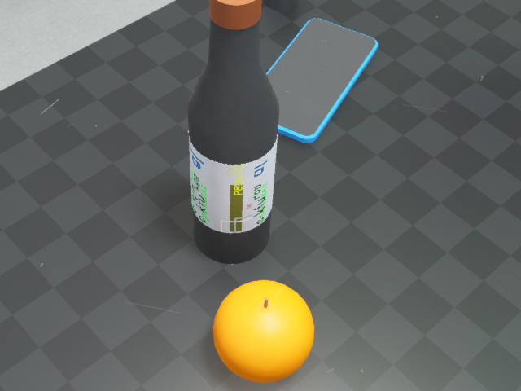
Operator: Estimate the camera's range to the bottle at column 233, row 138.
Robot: Approximately 50.0 cm.
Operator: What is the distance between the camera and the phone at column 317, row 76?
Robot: Approximately 73.2 cm.
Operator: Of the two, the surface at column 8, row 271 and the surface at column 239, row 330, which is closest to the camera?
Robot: The surface at column 239, row 330.
